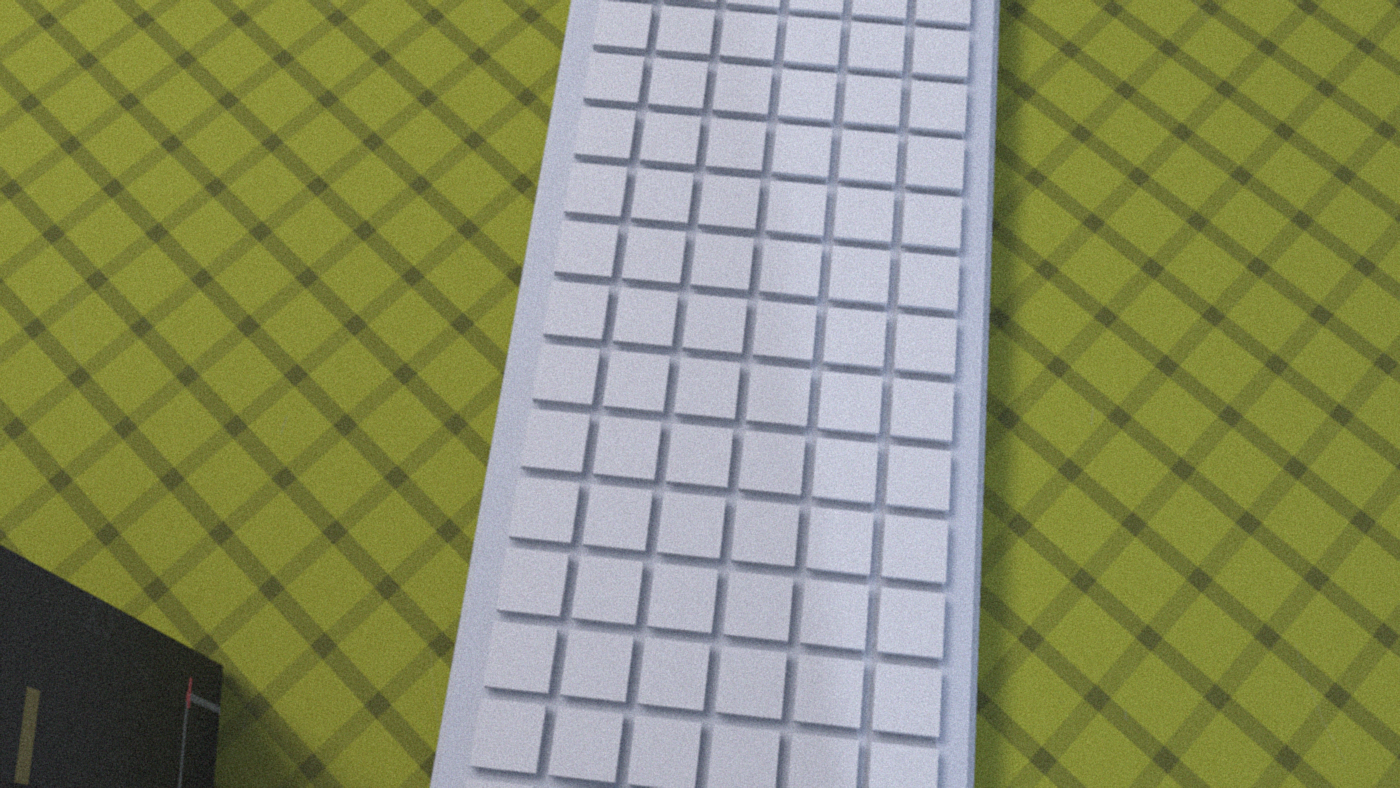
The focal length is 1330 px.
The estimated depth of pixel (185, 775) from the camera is 31.4 cm.
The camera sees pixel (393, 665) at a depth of 34.5 cm.
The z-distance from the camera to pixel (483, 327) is 38.1 cm.
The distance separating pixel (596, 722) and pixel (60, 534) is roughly 15.8 cm.
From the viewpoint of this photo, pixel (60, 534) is 35.9 cm away.
